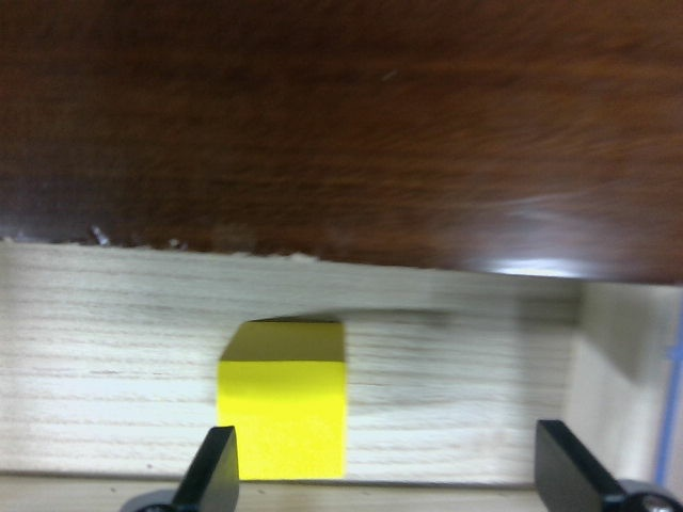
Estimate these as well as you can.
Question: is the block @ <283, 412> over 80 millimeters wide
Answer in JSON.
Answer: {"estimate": false}

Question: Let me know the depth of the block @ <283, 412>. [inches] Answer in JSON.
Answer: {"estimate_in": 7.4}

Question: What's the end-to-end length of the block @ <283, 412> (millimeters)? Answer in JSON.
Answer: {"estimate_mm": 72}

